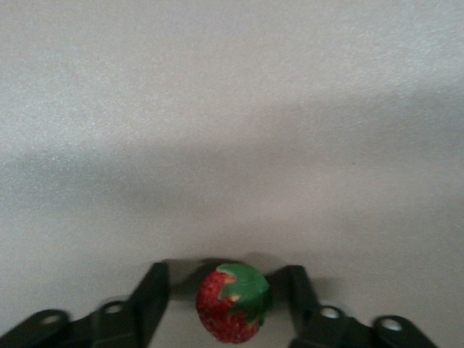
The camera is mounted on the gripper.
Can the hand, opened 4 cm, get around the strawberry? yes
